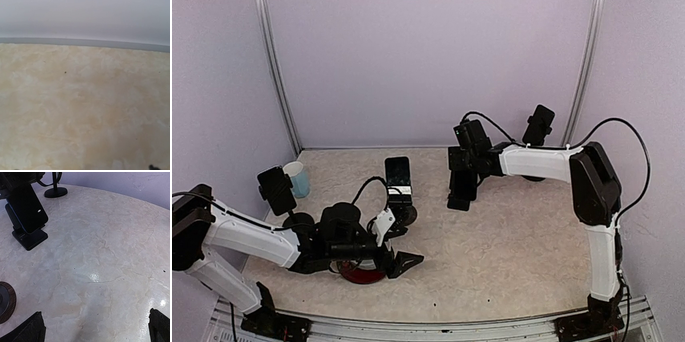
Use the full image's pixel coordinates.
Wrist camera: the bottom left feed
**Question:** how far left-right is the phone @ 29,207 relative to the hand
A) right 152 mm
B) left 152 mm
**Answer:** B

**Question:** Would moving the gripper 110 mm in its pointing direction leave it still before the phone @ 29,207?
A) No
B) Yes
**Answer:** B

